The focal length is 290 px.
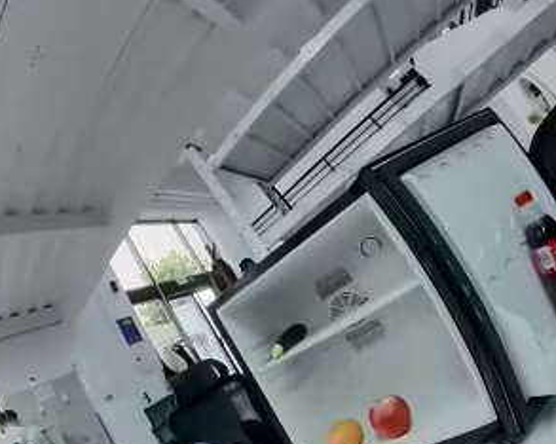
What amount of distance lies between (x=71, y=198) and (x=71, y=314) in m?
2.05

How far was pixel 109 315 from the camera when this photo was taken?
361.0 cm

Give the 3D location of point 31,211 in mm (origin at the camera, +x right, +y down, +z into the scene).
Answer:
(-1938, -209, 1816)

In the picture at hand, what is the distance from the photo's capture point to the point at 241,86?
3.24 m

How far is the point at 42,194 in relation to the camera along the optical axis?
1.81m

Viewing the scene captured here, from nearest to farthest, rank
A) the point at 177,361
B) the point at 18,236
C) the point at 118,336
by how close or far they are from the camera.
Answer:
the point at 18,236 → the point at 118,336 → the point at 177,361

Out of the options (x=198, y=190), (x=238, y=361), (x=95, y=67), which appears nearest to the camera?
(x=238, y=361)

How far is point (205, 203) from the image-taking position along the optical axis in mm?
6690

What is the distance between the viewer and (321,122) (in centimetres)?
162.1

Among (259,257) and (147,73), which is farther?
(147,73)

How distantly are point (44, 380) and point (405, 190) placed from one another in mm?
3633

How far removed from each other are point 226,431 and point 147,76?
2207mm

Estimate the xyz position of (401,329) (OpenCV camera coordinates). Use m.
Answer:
(0.289, 0.225, 0.629)

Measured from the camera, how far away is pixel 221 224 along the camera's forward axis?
6.81 meters

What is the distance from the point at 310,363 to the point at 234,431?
2.479 ft

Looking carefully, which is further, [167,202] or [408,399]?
[167,202]

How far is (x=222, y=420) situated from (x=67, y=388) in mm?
2517

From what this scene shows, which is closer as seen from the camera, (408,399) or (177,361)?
(408,399)

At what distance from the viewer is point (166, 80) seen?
1.95 m

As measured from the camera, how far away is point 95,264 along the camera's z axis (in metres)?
2.72

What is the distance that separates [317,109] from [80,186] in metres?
1.89

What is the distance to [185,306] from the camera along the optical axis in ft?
16.17

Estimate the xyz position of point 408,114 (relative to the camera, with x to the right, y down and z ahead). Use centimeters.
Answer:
(44.6, -37.0, 101.1)
